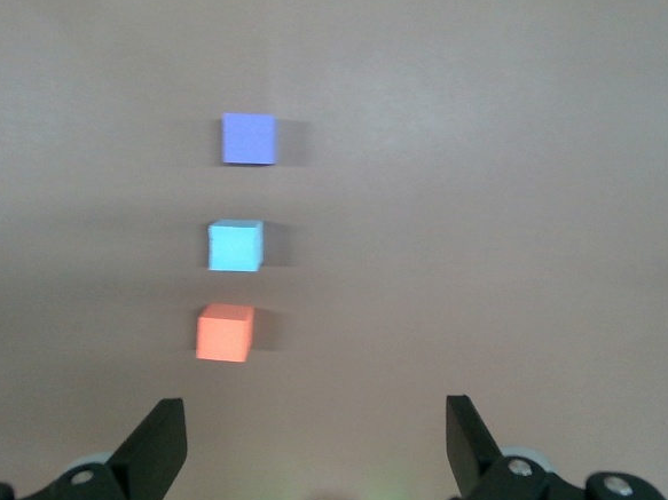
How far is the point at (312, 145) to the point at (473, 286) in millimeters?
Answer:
About 312 mm, straight-line.
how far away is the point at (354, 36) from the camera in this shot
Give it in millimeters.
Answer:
Estimated at 570 mm.
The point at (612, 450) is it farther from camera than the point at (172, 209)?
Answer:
Yes.
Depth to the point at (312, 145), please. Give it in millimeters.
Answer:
The camera is 602 mm from the point at (312, 145).
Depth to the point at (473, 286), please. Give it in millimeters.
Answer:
I'd estimate 655 mm.
